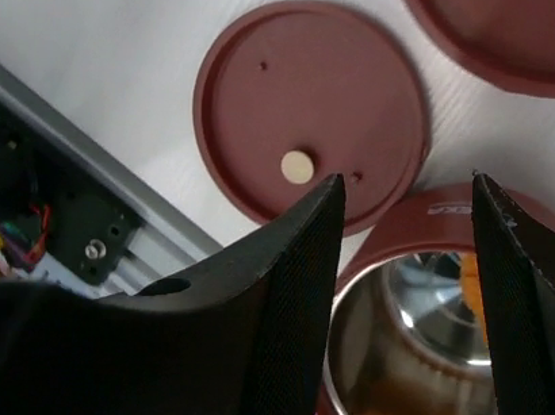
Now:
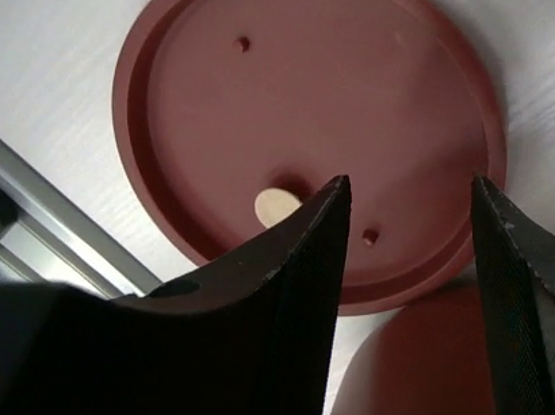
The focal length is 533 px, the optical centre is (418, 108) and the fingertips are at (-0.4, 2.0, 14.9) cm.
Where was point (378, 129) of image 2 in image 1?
[348, 103]
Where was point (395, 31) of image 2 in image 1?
[350, 43]
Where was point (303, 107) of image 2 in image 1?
[302, 98]
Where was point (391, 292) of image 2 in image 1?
[374, 211]
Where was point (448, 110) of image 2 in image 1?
[387, 82]
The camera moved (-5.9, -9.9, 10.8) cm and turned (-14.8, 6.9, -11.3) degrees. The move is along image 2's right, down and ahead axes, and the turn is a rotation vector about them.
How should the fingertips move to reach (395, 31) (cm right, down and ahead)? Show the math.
In image 1: (350, 43)
Lens distortion: small
Without the rotation = (350, 43) rotated by (14.8, -6.9, 11.3) degrees = (306, -128)
Disparity in y = -128 - 31 = -159 px
Pixels from centre = -128 - 108 = -236 px
Depth = (focal length · move down - pixels from centre · move ahead) / disparity = (533 · (-9.9) - (-236) · 10.8) / (-159) = (-5276.7 - (-2548.8)) / (-159) = -2727.9 / (-159) = 17.2 cm
Right of the camera = (x - centre x) · depth / focal length = (395 - 418) · 17.2 / 533 = -0.7 cm
Down from the camera = (y - centre y) · depth / focal length = (31 - 108) · 17.2 / 533 = -2.5 cm
From the fingertips = (right, down, depth) - fingertips = (-0.7, -2.5, 17.2) - (-0.4, 2.0, 14.9) = (-0.3, -4.5, 2.3) cm
Would closing now pinch that exact spot? no
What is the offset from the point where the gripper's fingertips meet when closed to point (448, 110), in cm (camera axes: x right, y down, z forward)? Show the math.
In image 1: (387, 82)
Lens distortion: small
Without the rotation = (387, 82) rotated by (14.8, -6.9, 11.3) degrees = (339, -74)
Disparity in y = -74 - 110 = -184 px
Pixels from centre = -74 - 108 = -182 px
Depth = (focal length · move down - pixels from centre · move ahead) / disparity = (533 · (-9.9) - (-182) · 10.8) / (-184) = (-5276.7 - (-1965.6)) / (-184) = -3311.1 / (-184) = 18.0 cm
Right of the camera = (x - centre x) · depth / focal length = (448 - 418) · 18.0 / 533 = 1.0 cm
Down from the camera = (y - centre y) · depth / focal length = (110 - 108) · 18.0 / 533 = 0.1 cm
From the fingertips = (right, down, depth) - fingertips = (1.0, 0.1, 18.0) - (-0.4, 2.0, 14.9) = (1.4, -1.9, 3.1) cm
Would closing now pinch that exact spot? no
